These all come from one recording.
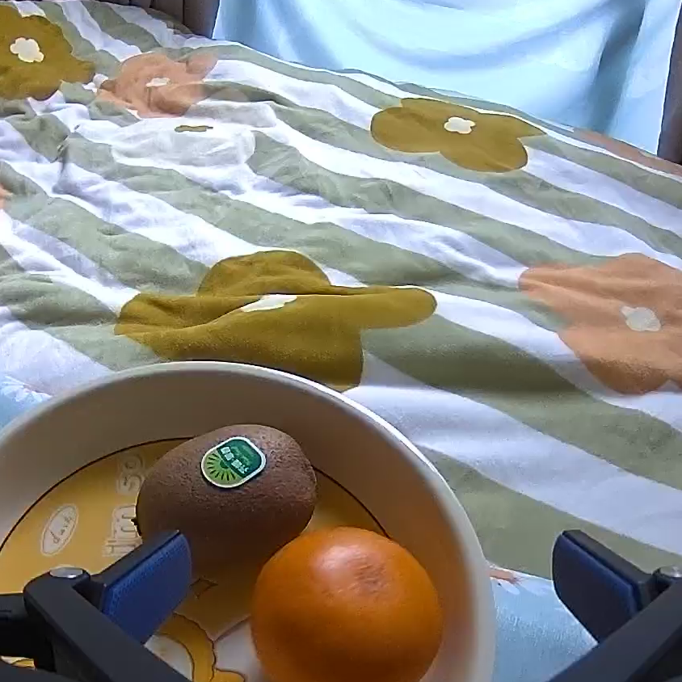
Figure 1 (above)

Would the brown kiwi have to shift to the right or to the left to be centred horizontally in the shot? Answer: right
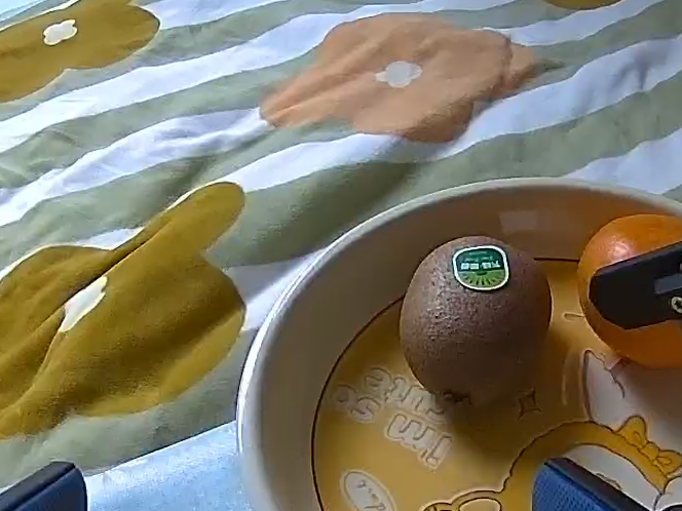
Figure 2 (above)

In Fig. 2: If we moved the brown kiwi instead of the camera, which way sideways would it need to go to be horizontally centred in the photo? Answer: left
